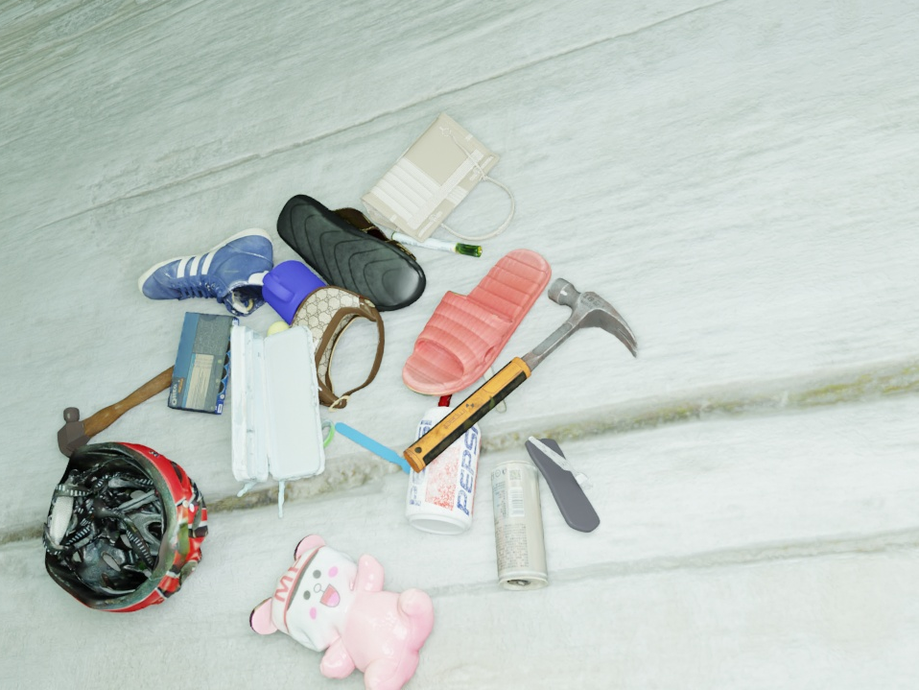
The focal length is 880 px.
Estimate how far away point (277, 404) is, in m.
1.109
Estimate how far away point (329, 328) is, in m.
1.167
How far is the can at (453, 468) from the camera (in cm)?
104.1
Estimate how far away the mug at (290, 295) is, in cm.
126.4
